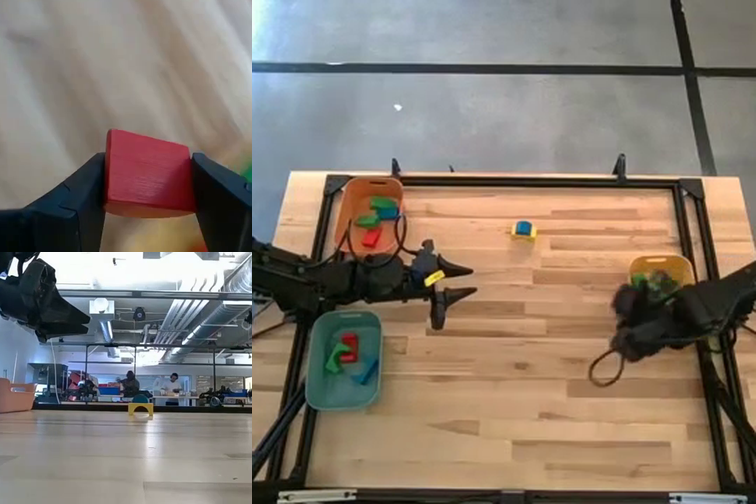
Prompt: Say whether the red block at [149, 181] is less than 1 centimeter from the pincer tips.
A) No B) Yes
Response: A) No

